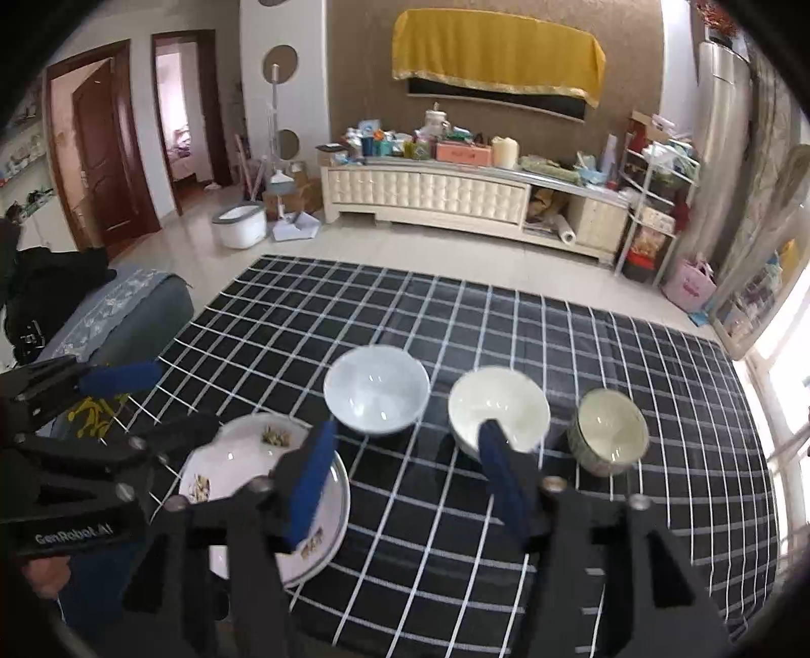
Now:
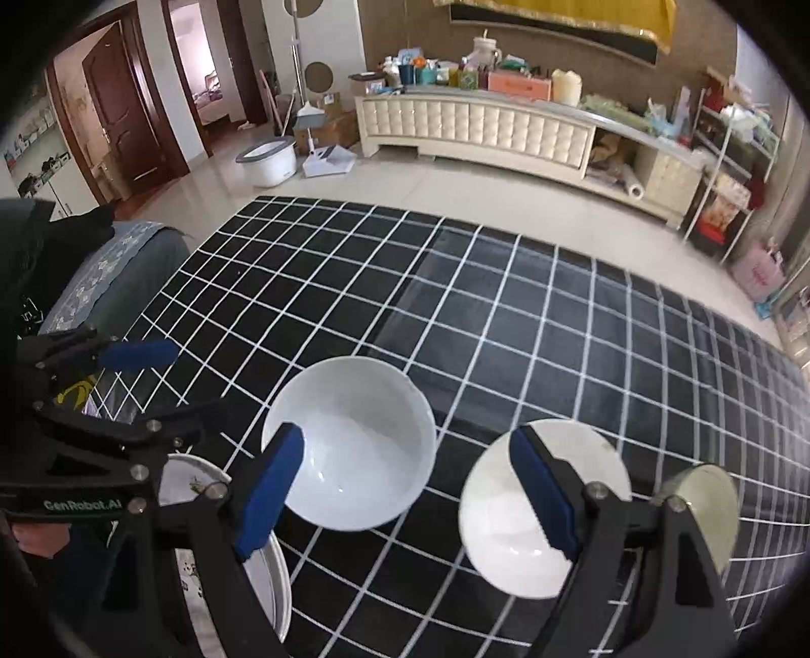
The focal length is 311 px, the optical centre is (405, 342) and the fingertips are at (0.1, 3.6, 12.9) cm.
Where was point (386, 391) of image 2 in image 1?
[399, 373]
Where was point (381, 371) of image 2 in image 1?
[392, 355]
